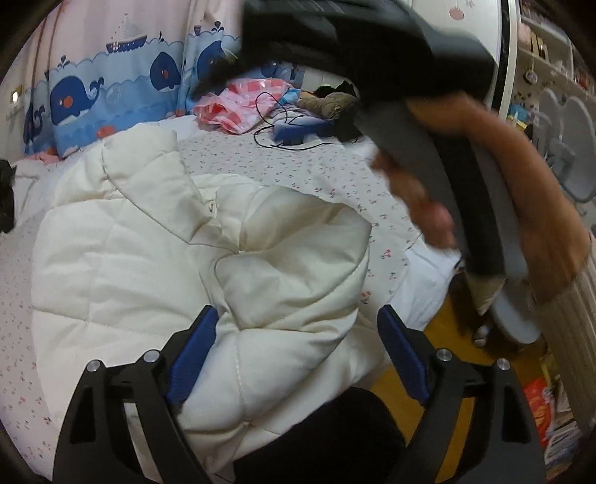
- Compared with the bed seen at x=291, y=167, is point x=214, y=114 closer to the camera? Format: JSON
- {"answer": false}
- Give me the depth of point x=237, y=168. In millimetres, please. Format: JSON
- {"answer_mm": 535}
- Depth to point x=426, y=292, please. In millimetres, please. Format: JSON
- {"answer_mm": 306}
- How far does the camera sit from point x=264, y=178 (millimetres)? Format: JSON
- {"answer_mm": 491}
